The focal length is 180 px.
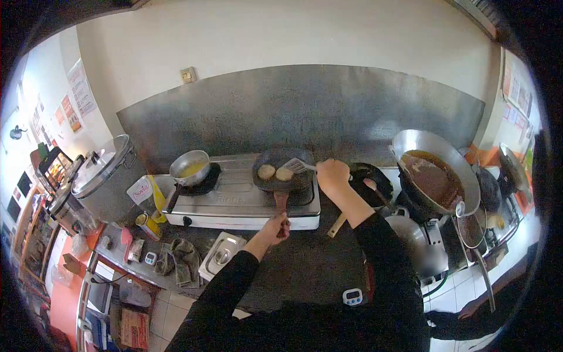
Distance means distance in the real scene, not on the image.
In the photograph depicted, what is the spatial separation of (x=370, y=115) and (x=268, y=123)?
56.9cm

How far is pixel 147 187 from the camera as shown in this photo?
2.300 ft

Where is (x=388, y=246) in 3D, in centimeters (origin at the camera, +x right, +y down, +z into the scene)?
(43.1, 26.1, 52.1)

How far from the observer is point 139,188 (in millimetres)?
675

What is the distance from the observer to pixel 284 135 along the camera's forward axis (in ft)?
3.23

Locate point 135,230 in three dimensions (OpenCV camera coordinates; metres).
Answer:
(-0.703, 0.288, 0.703)

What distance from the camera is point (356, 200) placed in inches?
14.19

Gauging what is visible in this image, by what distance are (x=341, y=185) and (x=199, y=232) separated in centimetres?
63.1

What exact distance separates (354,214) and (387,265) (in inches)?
14.17

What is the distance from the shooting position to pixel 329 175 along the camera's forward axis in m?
0.41

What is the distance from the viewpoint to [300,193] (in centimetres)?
69.8

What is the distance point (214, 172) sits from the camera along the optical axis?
81.7 cm

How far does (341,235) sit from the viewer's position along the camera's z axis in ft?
1.92

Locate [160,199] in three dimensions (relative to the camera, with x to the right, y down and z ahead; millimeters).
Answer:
(-547, 122, 764)

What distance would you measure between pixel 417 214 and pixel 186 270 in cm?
98.5

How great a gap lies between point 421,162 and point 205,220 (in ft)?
3.47

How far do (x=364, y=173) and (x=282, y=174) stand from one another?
0.47 meters

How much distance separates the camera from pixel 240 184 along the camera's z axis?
2.588 ft
